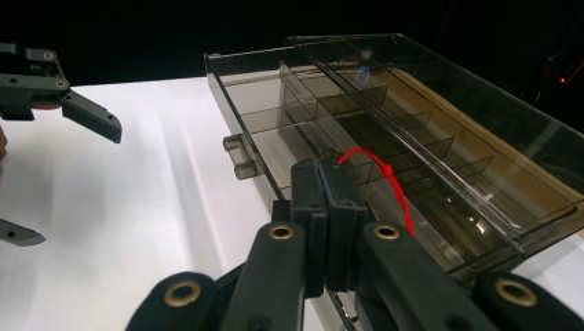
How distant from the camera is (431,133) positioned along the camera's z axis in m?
0.286

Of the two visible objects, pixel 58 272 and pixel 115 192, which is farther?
pixel 115 192

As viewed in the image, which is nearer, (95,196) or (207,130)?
(95,196)

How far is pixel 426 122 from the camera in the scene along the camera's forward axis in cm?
28.9

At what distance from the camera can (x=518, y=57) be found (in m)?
1.199

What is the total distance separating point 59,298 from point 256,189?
154 millimetres

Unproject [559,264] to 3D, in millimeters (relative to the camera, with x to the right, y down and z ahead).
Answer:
(220, 81, 244)

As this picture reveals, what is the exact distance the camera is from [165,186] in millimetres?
261

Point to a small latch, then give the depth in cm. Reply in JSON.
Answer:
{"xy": [237, 157], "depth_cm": 17.5}

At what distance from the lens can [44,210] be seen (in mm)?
230

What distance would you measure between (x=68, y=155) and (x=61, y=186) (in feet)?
0.136

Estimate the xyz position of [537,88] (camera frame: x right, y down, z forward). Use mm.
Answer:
(1147, -356, 1384)

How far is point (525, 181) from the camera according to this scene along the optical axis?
0.222 metres

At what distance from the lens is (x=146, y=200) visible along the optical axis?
248 mm

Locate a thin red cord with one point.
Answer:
(395, 186)

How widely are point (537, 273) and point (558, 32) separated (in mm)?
1293

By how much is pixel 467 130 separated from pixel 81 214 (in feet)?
1.060

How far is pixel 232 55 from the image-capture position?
9.56 inches
